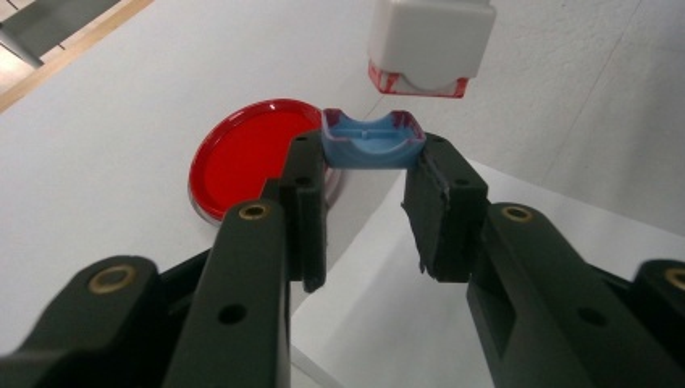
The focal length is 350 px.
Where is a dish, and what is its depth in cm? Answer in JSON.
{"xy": [246, 152], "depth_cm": 18.0}
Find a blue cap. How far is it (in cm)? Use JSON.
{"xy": [372, 146], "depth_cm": 8.6}
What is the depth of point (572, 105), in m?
0.164
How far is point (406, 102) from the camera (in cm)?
19.1
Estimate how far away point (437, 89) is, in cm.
8.6
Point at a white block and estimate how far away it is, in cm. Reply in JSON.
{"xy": [428, 41], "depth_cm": 7.8}
